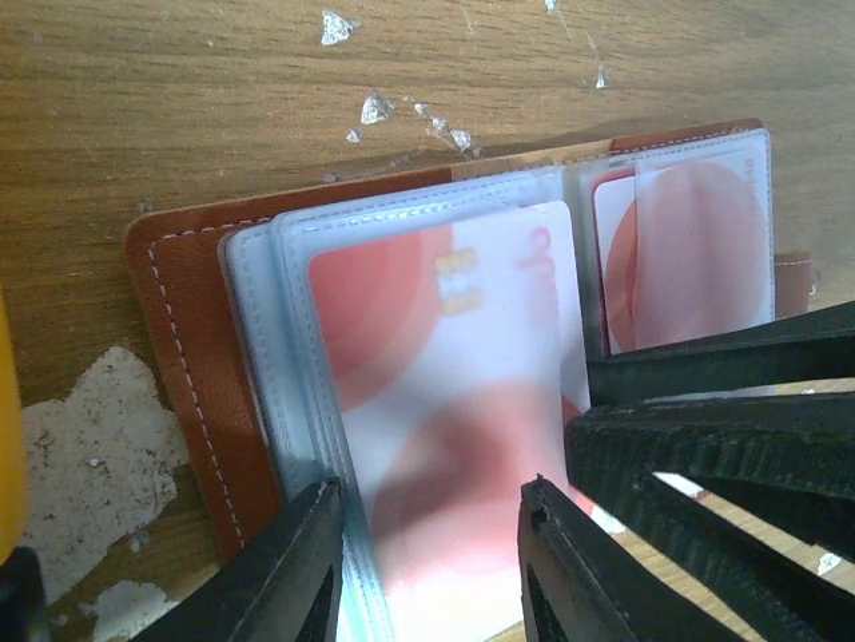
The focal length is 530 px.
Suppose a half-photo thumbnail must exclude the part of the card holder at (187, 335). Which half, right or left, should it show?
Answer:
right
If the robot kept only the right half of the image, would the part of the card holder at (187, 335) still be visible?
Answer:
no
